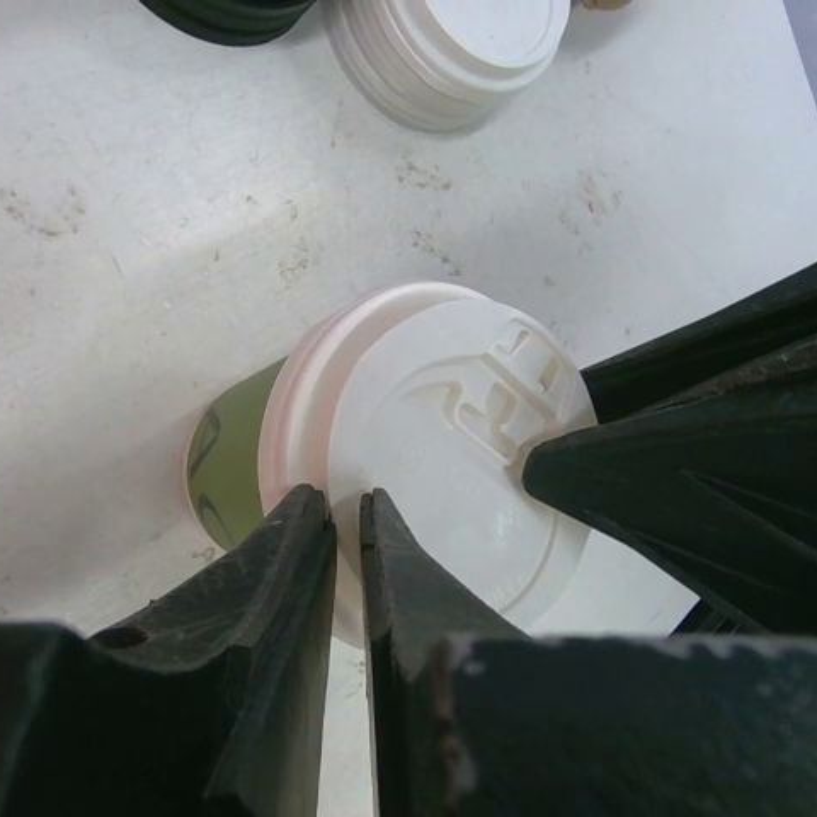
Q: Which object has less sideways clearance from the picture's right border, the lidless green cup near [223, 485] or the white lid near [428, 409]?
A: the white lid
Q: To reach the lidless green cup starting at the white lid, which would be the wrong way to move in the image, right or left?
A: right
